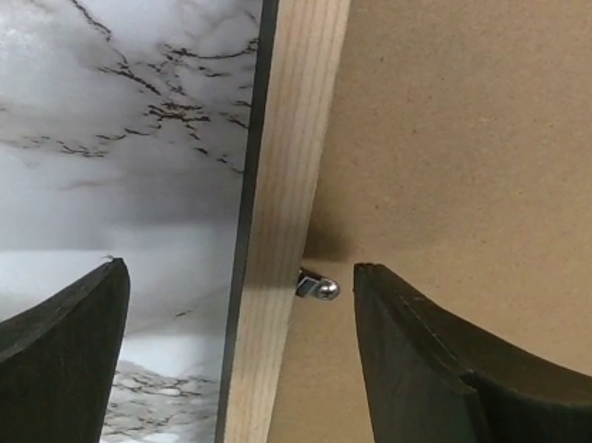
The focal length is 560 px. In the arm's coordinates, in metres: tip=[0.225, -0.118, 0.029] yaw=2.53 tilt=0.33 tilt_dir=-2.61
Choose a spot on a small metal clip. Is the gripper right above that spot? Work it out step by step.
Small metal clip: at (317, 287)
Spot straight below the gripper: (245, 278)
Gap right in the image ≈ 0.022 m
Gap up in the image ≈ -0.014 m
Image right, in the arm's axes = (cos(yaw), sin(yaw)) = (cos(2.53), sin(2.53)) = (-0.819, 0.574)
Image up, in the arm's axes = (-sin(yaw), cos(yaw)) = (-0.574, -0.819)
Move = gap right × image right + gap up × image up = 0.022 × (-0.819, 0.574) + (-0.014) × (-0.574, -0.819) = (-0.010, 0.024) m
Goal = tip + move = (0.225, -0.118) + (-0.010, 0.024) = (0.215, -0.094) m
Distance to move = √((-0.010)² + 0.024²) = 0.026 m
Lined up (within 0.02 m)? 0.026 ≥ 0.02, so no
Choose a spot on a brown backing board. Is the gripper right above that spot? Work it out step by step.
Brown backing board: at (524, 154)
Spot straight below the gripper: (245, 278)
Gap right in the image ≈ 0.078 m
Gap up in the image ≈ 0.027 m
Image right, in the arm's axes = (cos(yaw), sin(yaw)) = (cos(2.53), sin(2.53)) = (-0.819, 0.574)
Image up, in the arm's axes = (-sin(yaw), cos(yaw)) = (-0.574, -0.819)
Move = gap right × image right + gap up × image up = 0.078 × (-0.819, 0.574) + 0.027 × (-0.574, -0.819) = (-0.079, 0.023) m
Goal = tip + move = (0.225, -0.118) + (-0.079, 0.023) = (0.146, -0.095) m
Distance to move = √((-0.079)² + 0.023²) = 0.082 m
Lined up (within 0.02 m)? 0.082 ≥ 0.02, so no
